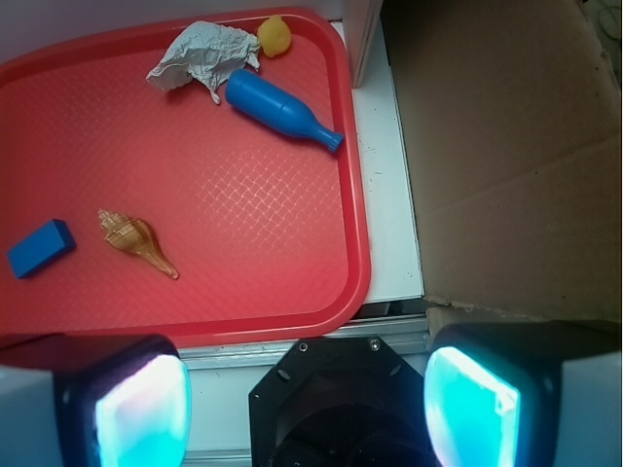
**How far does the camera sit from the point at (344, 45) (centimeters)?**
29.6 cm from the camera.

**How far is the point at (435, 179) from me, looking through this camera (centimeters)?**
The camera is 24.0 cm from the point at (435, 179).

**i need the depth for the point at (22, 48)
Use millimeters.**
Maybe 301 mm.

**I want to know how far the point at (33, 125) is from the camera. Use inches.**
It's 12.1 in away.

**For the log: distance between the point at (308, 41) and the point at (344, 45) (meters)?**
Close to 0.036 m.

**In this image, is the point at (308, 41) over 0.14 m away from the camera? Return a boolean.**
true

